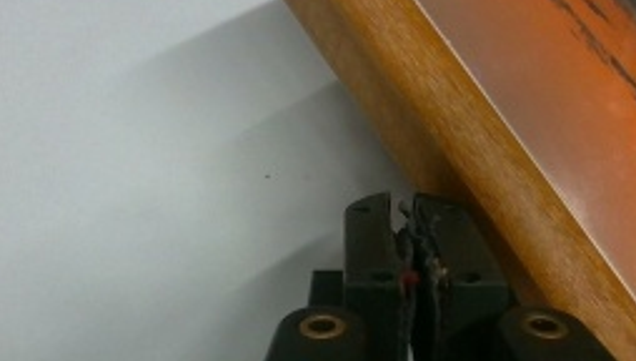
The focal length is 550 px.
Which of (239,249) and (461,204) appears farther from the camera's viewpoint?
(239,249)

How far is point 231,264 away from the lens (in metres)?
0.129

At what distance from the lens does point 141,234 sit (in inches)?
5.26

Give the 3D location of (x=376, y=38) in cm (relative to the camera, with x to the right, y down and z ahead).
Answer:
(1.0, -2.4, 9.6)

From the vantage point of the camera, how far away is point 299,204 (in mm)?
137

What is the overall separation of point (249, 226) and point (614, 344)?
0.084 metres

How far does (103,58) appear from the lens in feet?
0.536

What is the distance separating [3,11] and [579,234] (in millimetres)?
174

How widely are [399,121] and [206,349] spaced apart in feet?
0.212

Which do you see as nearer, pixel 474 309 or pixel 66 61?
pixel 474 309

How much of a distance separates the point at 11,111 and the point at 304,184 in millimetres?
83

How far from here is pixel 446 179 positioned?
8.6 centimetres

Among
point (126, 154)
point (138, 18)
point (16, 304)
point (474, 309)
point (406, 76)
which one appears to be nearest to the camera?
point (474, 309)

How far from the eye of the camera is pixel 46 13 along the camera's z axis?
0.569 feet

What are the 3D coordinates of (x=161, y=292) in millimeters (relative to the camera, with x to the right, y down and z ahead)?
(-36, 26, 126)

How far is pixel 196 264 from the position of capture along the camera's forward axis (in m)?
0.129

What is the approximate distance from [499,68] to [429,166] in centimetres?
2.8

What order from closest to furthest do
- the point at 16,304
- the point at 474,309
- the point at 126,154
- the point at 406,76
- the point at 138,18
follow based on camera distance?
the point at 474,309 → the point at 406,76 → the point at 16,304 → the point at 126,154 → the point at 138,18

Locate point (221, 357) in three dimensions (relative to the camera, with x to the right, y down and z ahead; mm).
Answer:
(-21, 39, 117)

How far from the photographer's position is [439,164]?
0.289 feet

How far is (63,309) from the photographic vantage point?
0.124 meters

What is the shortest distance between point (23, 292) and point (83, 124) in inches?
1.88
